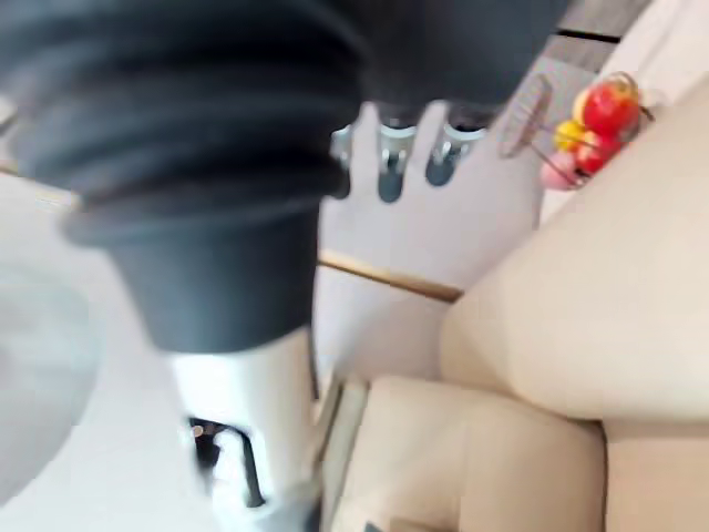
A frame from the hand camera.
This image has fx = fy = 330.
I'm checking: the point at (399, 466) further than 20 cm from the camera?
[a] No
[b] Yes
b
Guess how far the point at (294, 108) is from the lens.
[a] 9.5 cm
[b] 13.6 cm
a
Determine whether the point at (154, 84) is positioned farther from the camera than the point at (505, 454).
[a] No
[b] Yes
a
Tell me if the point at (277, 464) is beyond 10 cm from the camera.
[a] Yes
[b] No
a
